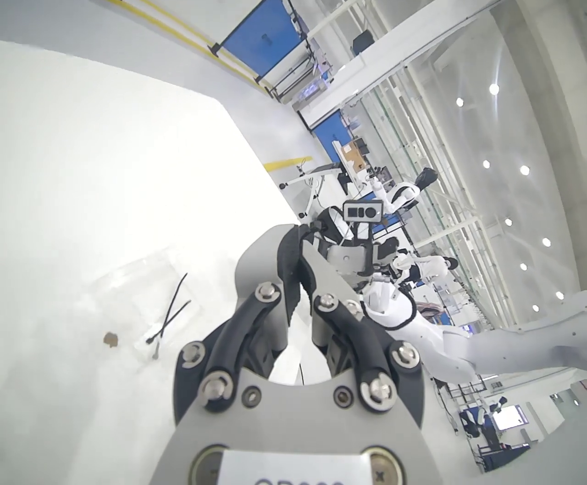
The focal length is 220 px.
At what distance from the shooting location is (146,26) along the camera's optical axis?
1.665m

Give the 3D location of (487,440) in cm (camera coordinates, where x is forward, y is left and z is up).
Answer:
(431.8, -420.4, -441.4)

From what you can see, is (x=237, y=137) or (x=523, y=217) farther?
(x=523, y=217)

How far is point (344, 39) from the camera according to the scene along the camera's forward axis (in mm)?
3997

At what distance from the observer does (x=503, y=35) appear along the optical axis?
2645mm

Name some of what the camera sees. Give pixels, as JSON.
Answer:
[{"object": "zip tie", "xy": [165, 324]}]

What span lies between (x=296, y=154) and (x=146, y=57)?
2.431 meters

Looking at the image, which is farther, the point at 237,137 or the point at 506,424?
the point at 506,424

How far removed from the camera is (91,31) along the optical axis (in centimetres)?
116.7

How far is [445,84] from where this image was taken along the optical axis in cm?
402.2

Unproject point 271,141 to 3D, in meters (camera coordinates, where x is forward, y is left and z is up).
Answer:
(2.990, 0.375, 1.383)

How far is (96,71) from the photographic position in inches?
11.72

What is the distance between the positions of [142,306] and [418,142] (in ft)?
19.039

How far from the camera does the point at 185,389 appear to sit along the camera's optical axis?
0.063 m

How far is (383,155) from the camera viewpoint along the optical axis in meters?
5.125

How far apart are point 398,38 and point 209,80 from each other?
3.154 meters

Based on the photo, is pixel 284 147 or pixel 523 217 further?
pixel 523 217

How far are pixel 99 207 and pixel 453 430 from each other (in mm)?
6039
